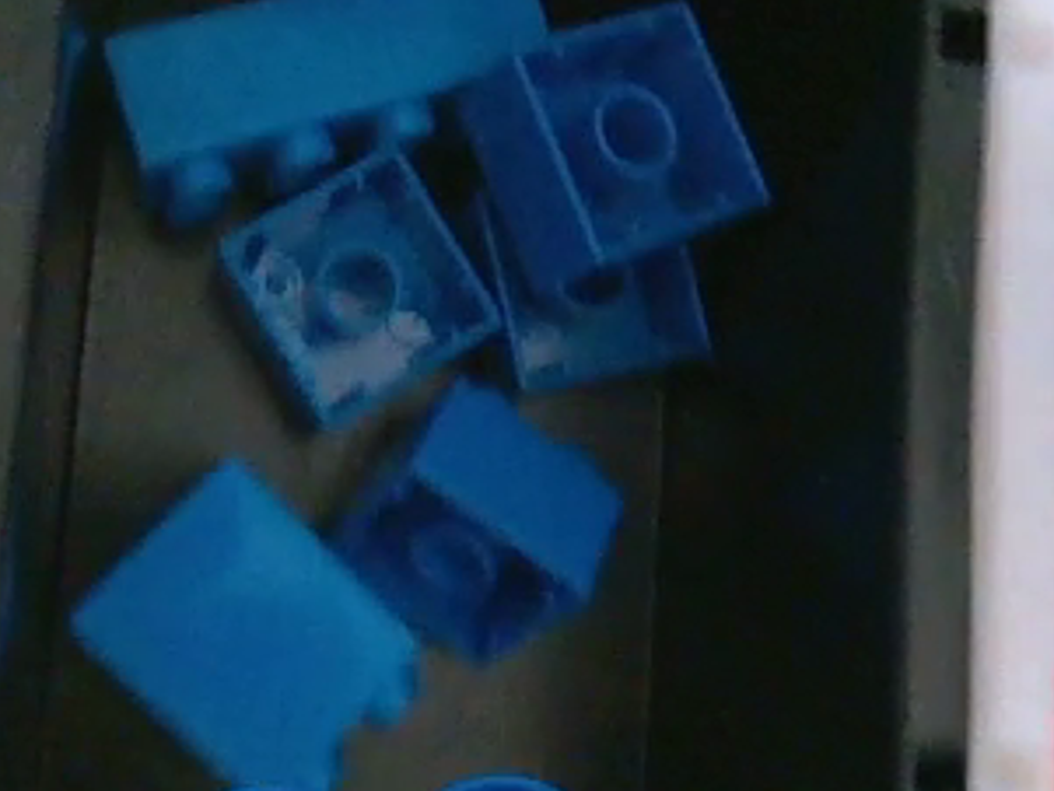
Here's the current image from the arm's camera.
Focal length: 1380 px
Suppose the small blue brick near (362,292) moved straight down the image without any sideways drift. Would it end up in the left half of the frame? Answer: yes
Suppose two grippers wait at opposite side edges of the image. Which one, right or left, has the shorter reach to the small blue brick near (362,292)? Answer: left
